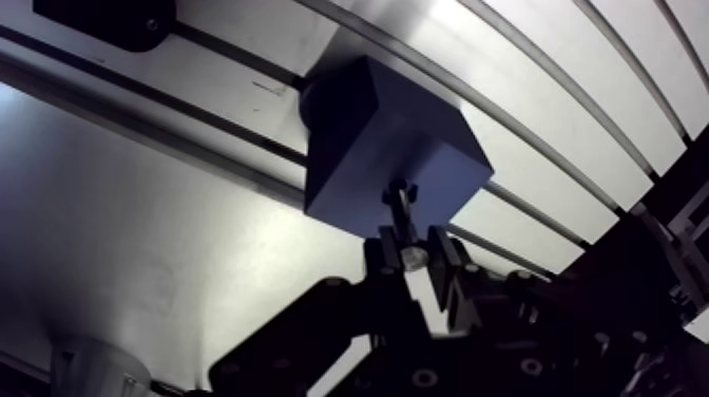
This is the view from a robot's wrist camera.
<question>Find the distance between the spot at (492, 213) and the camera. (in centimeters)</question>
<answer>31.5 centimeters</answer>
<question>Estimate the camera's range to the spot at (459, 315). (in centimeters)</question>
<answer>13.2 centimeters</answer>
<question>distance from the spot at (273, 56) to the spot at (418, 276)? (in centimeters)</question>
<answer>22.3 centimeters</answer>
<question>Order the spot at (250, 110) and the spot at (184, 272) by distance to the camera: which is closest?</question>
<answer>the spot at (250, 110)</answer>
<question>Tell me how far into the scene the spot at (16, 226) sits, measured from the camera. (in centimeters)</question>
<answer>29.6 centimeters</answer>
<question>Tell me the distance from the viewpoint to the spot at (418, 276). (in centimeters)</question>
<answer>34.9 centimeters</answer>
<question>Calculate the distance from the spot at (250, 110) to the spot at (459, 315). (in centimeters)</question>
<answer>18.3 centimeters</answer>
